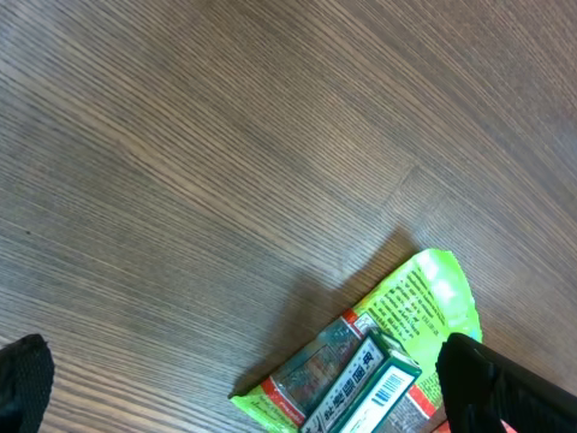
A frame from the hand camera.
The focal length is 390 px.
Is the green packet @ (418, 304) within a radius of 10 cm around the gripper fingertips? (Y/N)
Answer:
N
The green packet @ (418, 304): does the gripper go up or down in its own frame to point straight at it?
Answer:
down
